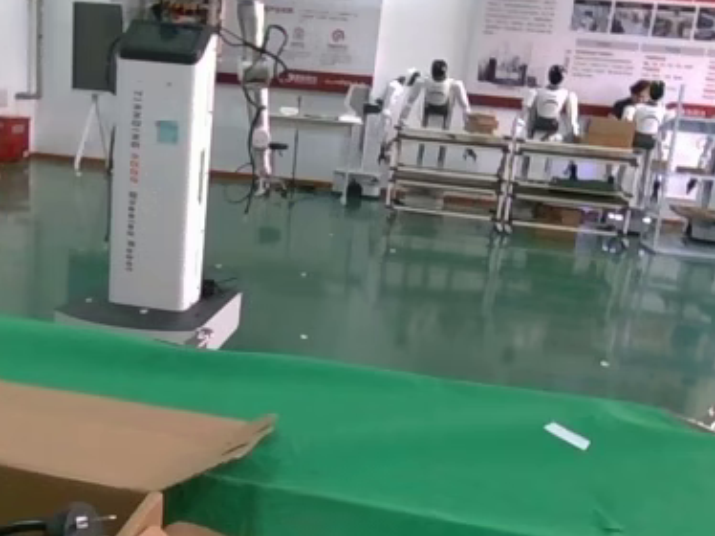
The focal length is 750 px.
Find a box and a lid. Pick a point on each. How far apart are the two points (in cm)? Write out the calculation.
Box: at (608, 133), depth: about 556.0 cm
Lid: at (77, 435), depth: about 55.7 cm
Offset in the image plane: about 293.6 cm
Depth offset = 556.0 - 55.7 = 500.3 cm
Straight-line distance = sqrt(offset in the image plane^2 + depth offset^2) = sqrt(293.6^2 + 500.3^2) = 580.1 cm
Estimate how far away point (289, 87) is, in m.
6.500
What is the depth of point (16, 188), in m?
5.973
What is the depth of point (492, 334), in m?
3.567
